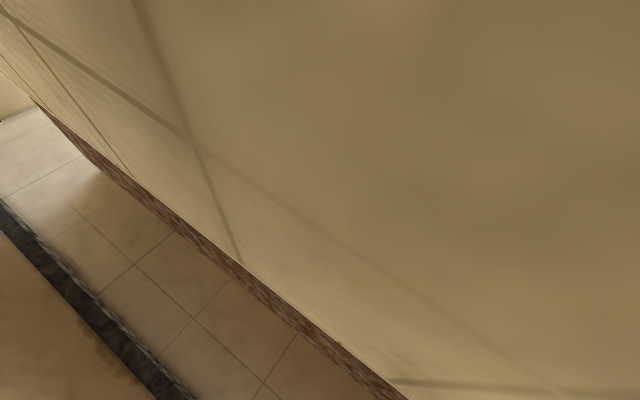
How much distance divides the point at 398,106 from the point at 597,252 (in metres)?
0.06

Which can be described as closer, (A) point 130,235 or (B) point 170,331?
(B) point 170,331

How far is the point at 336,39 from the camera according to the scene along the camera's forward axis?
7.0 cm

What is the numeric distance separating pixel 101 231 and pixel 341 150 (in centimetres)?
164.2

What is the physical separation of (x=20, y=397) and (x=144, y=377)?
0.52m

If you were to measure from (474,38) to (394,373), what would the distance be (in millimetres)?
312

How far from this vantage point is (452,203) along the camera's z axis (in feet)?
0.27

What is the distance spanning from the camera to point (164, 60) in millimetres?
129

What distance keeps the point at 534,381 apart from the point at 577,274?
8.8cm

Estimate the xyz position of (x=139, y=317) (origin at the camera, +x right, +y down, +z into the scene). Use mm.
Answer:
(-771, 502, 1118)

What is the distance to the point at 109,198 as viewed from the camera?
1.41 m

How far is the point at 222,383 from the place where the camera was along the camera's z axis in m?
1.02

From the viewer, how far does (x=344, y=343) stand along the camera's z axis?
1.058ft

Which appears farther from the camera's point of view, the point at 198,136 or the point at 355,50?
the point at 198,136

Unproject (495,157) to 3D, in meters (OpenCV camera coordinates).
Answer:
(0.044, -0.011, 0.066)

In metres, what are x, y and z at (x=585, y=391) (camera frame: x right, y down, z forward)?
(0.108, 0.078, 0.107)

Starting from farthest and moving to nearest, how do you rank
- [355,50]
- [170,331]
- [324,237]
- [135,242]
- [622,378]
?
1. [135,242]
2. [170,331]
3. [324,237]
4. [622,378]
5. [355,50]

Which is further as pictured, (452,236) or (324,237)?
(324,237)

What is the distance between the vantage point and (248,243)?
10.74 inches

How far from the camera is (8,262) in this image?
94.8cm

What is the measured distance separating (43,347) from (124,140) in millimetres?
769

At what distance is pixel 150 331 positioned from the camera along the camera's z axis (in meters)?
1.09

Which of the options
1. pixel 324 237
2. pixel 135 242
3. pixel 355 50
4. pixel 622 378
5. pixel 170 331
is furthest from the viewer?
pixel 135 242
